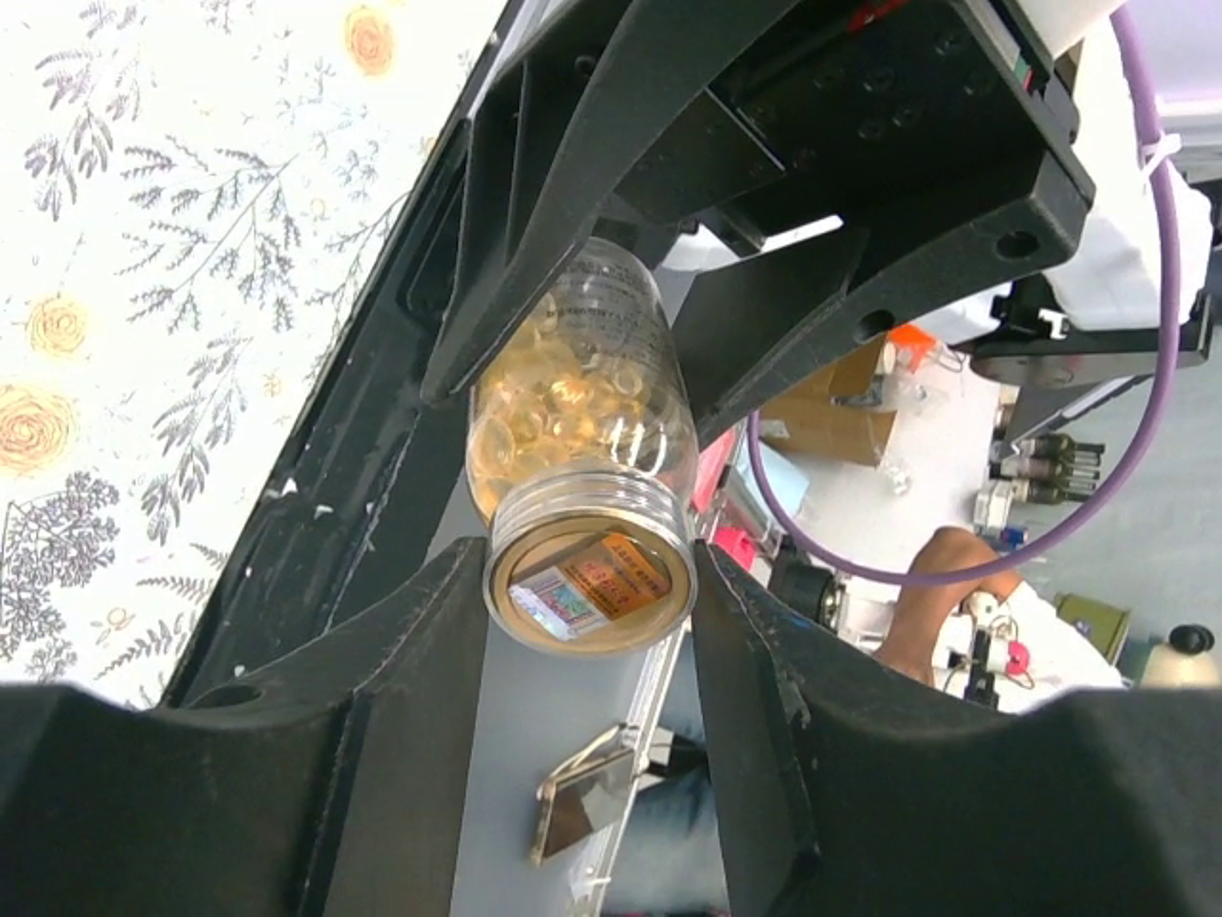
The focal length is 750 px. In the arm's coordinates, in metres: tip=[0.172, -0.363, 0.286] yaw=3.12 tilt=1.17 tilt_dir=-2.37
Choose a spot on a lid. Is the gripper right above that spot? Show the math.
Lid: at (592, 568)
Spot straight below the gripper: (2, 452)
Error right in the picture ≈ -0.013 m (as if seen from straight overhead; perspective puts the point's pixel right of the landing spot)
Error up in the picture ≈ 0.002 m
Picture right, in the arm's axes = (cos(yaw), sin(yaw)) = (cos(3.12), sin(3.12)) = (-1.000, 0.022)
Picture up, in the arm's axes = (-sin(yaw), cos(yaw)) = (-0.022, -1.000)
Move = error right × picture right + error up × picture up = -0.013 × (-1.000, 0.022) + 0.002 × (-0.022, -1.000) = (0.013, -0.002) m
Target = tip + move = (0.172, -0.363) + (0.013, -0.002) = (0.185, -0.365) m
Length of the move = √(0.013² + (-0.002)²) = 0.013 m
Lined up (within 0.02 m)? 0.013 < 0.02, so yes
